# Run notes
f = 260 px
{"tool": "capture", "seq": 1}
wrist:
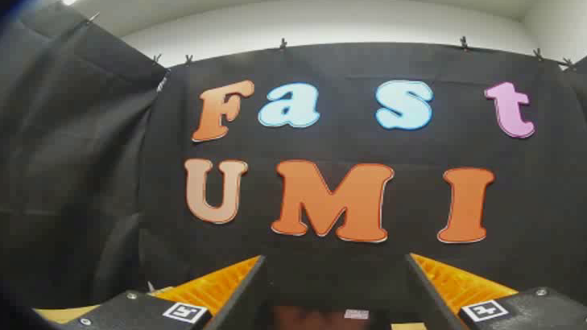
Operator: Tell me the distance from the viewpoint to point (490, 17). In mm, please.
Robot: 1093 mm
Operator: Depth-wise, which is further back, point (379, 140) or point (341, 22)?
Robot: point (341, 22)
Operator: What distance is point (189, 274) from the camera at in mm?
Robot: 863 mm
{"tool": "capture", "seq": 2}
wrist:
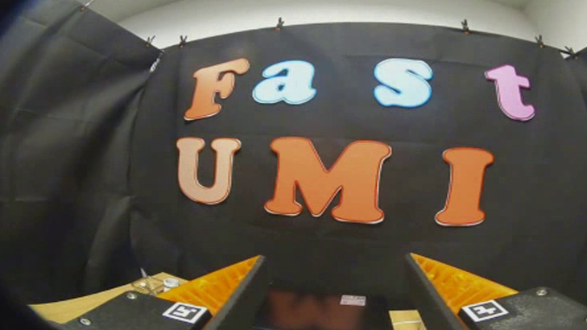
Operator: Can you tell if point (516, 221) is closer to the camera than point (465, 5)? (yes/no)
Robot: yes
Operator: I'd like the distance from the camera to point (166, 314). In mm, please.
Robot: 72 mm
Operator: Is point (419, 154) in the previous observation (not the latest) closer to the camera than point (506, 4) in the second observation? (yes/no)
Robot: yes
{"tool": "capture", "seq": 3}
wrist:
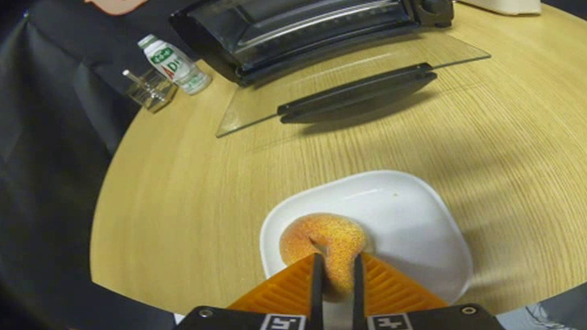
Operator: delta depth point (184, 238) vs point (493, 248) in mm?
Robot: 149 mm
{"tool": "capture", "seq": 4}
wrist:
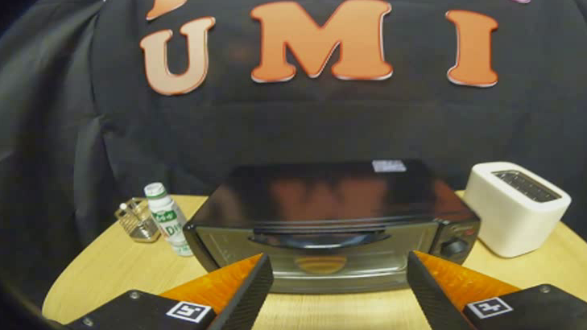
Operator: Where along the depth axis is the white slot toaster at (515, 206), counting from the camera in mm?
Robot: 305 mm
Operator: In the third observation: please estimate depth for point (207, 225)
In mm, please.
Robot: 283 mm
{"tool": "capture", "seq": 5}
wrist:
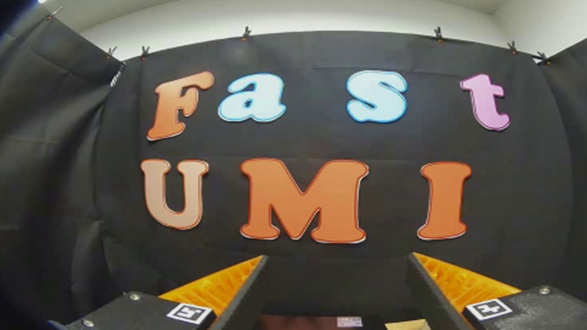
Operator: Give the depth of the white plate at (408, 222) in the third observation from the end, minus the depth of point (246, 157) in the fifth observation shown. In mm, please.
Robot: -551 mm
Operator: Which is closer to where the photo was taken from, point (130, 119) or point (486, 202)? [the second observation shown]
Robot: point (486, 202)
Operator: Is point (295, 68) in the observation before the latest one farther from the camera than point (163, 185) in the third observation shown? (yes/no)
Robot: yes
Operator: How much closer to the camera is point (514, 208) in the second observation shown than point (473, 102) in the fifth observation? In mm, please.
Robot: 101 mm
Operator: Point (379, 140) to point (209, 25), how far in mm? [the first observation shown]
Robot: 1635 mm
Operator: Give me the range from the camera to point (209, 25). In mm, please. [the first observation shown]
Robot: 1585 mm
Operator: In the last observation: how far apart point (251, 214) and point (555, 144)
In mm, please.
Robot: 1047 mm
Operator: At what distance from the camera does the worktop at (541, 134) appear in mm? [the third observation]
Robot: 150 mm
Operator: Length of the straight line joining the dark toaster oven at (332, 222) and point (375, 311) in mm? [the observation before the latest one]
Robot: 186 mm
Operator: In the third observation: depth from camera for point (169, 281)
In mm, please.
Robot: 264 mm
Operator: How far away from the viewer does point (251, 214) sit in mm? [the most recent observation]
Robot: 709 mm
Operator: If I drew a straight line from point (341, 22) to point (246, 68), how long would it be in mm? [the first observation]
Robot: 808 mm
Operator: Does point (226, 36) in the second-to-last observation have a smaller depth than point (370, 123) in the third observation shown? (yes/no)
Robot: no
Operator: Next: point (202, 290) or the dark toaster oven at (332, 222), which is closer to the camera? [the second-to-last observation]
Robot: point (202, 290)
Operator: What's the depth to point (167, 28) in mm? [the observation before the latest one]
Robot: 591 mm
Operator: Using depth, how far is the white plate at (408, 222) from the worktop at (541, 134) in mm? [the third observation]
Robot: 153 mm
